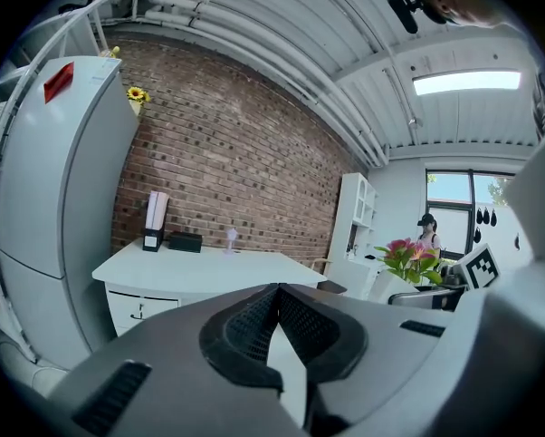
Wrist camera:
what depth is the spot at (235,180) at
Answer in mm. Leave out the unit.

1083

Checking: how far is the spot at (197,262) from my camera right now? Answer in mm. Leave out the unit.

699

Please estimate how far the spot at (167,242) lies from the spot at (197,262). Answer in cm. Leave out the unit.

35.3

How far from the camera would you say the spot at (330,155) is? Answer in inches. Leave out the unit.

67.1

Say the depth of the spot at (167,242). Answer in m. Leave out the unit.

0.821

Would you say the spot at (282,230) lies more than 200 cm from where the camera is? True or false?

false

